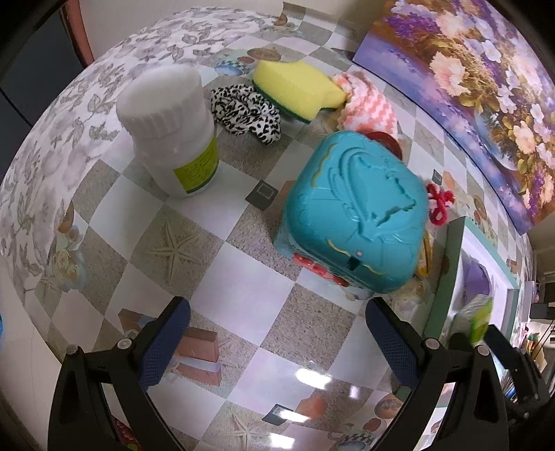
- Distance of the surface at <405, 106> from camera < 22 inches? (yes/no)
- yes
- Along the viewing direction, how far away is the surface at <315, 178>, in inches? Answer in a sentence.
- The surface at <315, 178> lies at roughly 3.9 inches from the camera.
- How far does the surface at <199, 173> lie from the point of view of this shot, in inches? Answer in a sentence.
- The camera is separated from the surface at <199, 173> by 5.6 inches.
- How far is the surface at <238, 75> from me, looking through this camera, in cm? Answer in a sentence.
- The surface at <238, 75> has a depth from the camera of 21.3 centimeters.
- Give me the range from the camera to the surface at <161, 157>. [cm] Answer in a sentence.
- The distance between the lens and the surface at <161, 157> is 10.7 centimeters.
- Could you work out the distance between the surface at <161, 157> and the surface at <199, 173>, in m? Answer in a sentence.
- The estimated distance from the surface at <199, 173> to the surface at <161, 157> is 0.037 meters.
